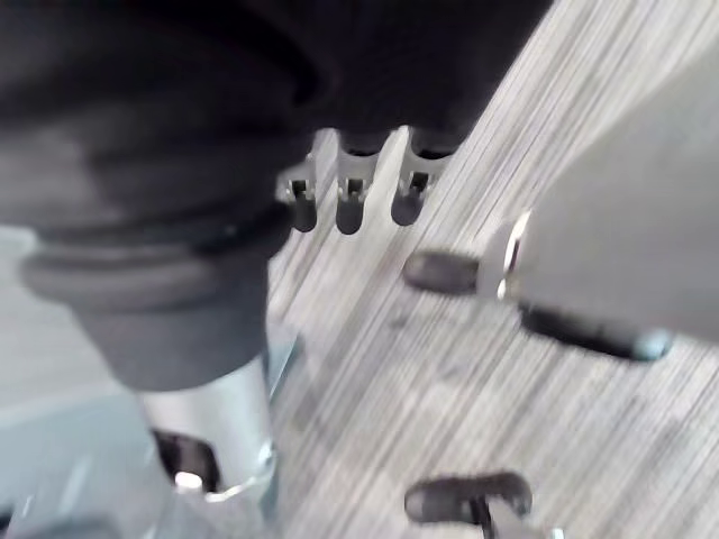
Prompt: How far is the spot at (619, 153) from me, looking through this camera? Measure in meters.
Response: Approx. 0.106 m.

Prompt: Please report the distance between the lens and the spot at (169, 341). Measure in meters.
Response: Approx. 0.064 m.

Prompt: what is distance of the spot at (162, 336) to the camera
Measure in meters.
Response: Approx. 0.063 m.

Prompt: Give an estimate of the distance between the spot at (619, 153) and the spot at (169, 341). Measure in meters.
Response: Approx. 0.137 m.

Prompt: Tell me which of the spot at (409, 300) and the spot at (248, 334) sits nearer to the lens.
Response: The spot at (248, 334).

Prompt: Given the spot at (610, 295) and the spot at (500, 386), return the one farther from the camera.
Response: The spot at (500, 386).

